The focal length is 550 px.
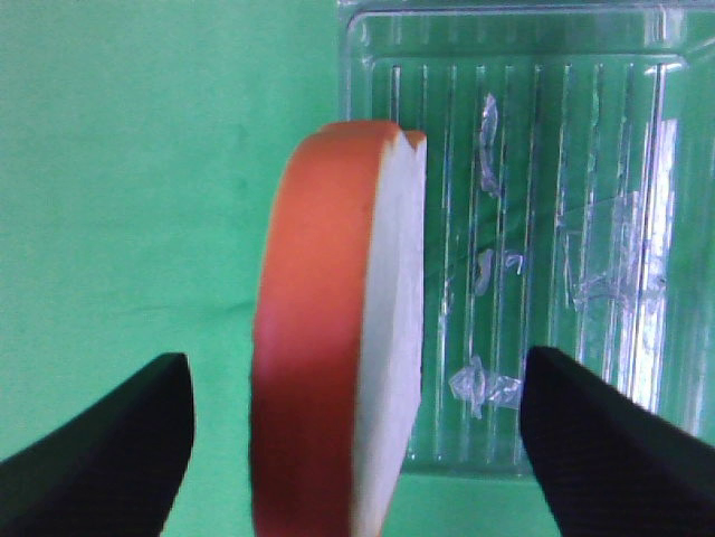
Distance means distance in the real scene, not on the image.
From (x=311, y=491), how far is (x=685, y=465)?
5.7cm

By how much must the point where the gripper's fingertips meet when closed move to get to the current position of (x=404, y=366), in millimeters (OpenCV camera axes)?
(14, 4, 40)

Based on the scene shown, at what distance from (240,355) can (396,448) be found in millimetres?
111

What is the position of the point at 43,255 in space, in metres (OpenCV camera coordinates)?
(-0.135, 0.005, 0.241)

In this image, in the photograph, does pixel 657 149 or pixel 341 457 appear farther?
pixel 657 149

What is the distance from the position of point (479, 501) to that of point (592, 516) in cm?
16.4

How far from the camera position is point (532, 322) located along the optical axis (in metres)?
0.23

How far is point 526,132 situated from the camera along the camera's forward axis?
218 millimetres

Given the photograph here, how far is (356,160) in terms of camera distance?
10.4cm

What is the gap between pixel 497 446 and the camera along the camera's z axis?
0.773ft

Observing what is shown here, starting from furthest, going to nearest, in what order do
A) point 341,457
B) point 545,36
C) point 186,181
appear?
point 186,181 → point 545,36 → point 341,457

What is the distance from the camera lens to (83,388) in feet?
0.81

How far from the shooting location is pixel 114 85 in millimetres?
229

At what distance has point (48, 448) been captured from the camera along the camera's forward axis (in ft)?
0.27

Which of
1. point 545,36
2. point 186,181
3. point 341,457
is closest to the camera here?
point 341,457

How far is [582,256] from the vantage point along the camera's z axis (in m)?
0.22

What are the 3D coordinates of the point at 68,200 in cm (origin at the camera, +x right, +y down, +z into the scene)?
(-12.2, -1.8, 23.7)

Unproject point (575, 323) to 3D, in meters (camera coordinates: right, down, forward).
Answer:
(0.089, 0.032, 0.225)

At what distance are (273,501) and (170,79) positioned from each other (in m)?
0.18

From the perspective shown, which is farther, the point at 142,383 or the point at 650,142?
the point at 650,142

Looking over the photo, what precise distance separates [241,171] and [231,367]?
85 millimetres

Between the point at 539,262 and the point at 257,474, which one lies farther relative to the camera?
the point at 539,262

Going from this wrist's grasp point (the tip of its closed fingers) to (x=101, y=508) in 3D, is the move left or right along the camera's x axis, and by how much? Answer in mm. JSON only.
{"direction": "left", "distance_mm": 37}

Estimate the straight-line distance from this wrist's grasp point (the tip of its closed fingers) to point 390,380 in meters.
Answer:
0.009

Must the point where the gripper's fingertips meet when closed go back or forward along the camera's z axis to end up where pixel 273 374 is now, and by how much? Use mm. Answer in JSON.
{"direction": "back", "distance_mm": 27}

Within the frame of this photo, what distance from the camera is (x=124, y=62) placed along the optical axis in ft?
0.75
